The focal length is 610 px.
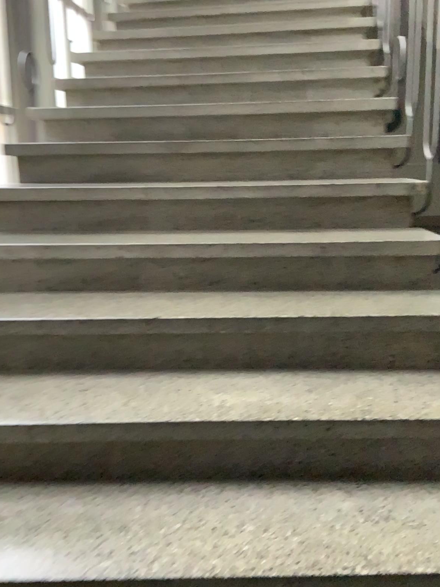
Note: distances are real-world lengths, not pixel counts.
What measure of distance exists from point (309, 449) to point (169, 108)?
1.94 m

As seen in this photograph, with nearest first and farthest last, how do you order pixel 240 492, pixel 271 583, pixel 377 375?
pixel 271 583, pixel 240 492, pixel 377 375

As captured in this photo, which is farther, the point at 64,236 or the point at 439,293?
the point at 64,236

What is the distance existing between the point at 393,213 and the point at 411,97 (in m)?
0.52

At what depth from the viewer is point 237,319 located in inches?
65.0

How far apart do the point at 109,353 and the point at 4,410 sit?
0.35 meters

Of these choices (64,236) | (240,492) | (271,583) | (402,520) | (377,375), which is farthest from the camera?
(64,236)

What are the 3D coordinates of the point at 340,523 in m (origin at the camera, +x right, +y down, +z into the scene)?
(0.24, 0.47, 1.23)

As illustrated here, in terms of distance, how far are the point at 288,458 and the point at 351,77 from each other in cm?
208

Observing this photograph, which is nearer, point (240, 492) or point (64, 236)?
point (240, 492)

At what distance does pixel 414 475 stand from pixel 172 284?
0.91 meters

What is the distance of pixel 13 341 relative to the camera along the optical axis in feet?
5.53

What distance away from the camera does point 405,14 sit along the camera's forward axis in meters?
2.43

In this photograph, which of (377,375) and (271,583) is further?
(377,375)

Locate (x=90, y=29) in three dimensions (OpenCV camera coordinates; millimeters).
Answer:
(-765, -1556, 3553)

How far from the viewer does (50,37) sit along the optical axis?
3.39 metres

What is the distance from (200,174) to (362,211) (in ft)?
2.02

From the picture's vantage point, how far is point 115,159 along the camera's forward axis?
96.7 inches

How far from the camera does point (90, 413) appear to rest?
140cm

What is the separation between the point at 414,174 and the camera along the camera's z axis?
2328 millimetres

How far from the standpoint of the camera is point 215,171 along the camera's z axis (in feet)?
7.57

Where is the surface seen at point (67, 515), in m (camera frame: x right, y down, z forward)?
(-0.32, 0.46, 1.26)

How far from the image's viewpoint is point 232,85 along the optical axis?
2.93 metres
